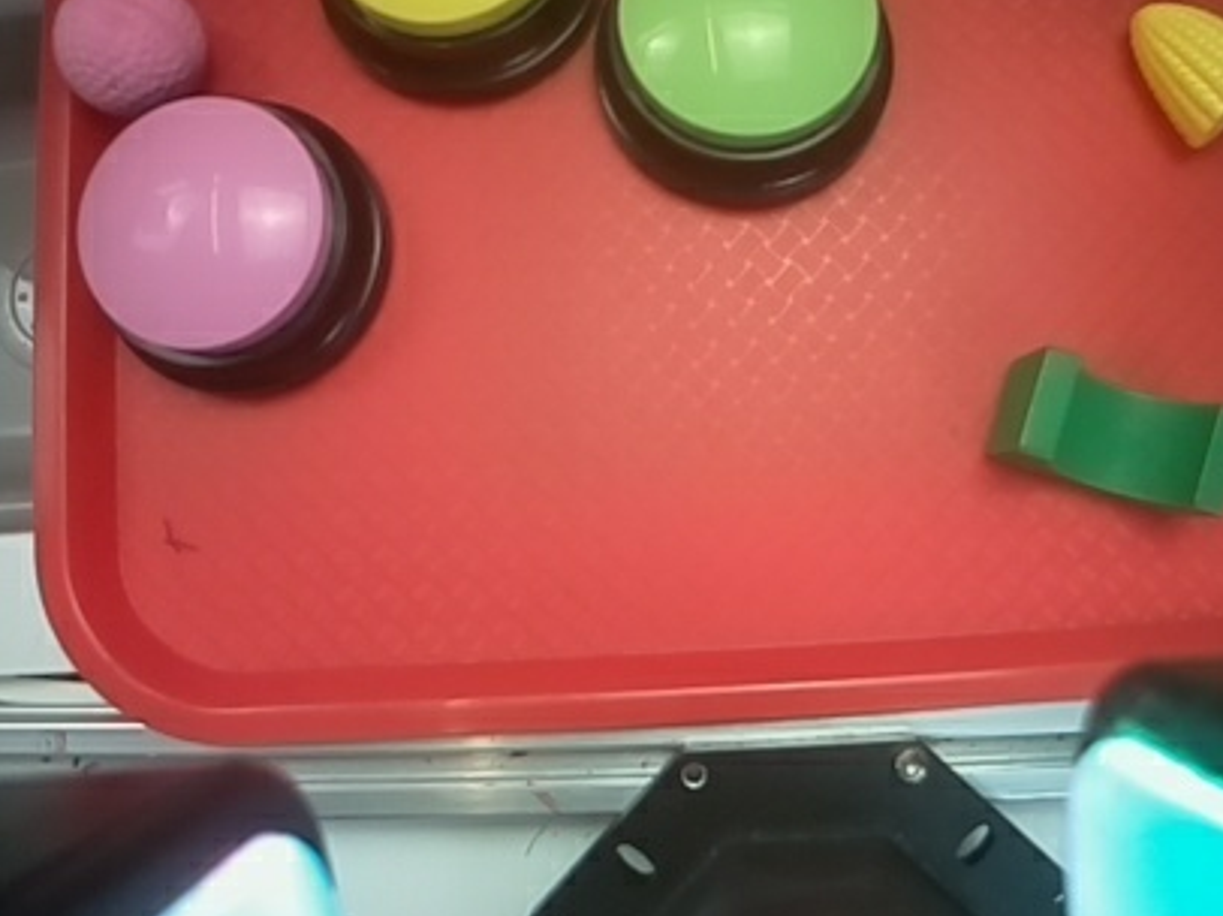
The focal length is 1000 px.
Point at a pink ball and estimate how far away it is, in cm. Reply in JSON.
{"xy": [131, 40], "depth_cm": 27.1}
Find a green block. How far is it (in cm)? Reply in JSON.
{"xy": [1116, 429], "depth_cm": 28.7}
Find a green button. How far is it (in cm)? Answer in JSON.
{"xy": [742, 22], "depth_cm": 26.9}
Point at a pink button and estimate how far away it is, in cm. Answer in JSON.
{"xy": [221, 236], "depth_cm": 26.1}
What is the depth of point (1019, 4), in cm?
30.3
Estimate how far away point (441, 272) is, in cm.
29.8
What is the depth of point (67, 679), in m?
0.297
